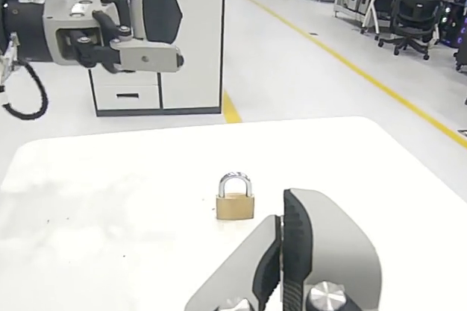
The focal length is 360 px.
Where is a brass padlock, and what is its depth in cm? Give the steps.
Pixel: (231, 206)
Opposite edges: (216, 196), (253, 196)
Span in pixels = 253 - 216 = 37 px
Physical span ≈ 4.2 cm
Depth = focal length * physical span / span in pixels = 360 * 4.2 / 37 = 40.9 cm
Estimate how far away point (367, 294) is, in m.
0.10
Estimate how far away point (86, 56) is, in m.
0.30
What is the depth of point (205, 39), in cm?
192.1
